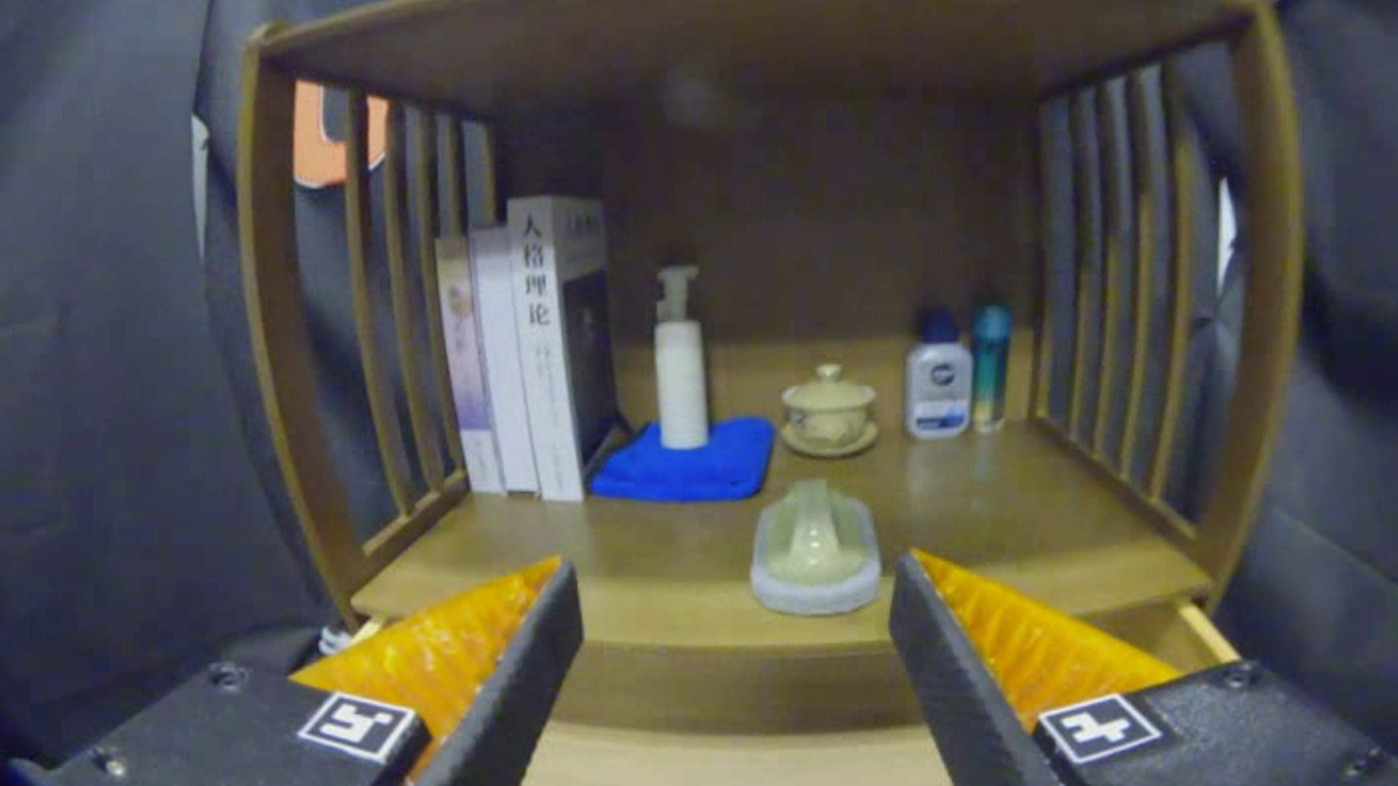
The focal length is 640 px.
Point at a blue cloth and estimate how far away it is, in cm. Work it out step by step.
Location: (717, 472)
Endpoints: (604, 466), (769, 456)
Apparent size = sqrt((769 - 604)^2 + (466 - 456)^2) = 165 px
Physical size ≈ 13.7 cm
Distance from the camera = focal length * physical size / apparent size = 640 * 13.7 / 165 = 53.1 cm
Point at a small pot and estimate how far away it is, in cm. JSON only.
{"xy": [823, 402], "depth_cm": 54.2}
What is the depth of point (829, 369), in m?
0.57
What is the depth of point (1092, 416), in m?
0.49
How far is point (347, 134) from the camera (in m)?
0.36
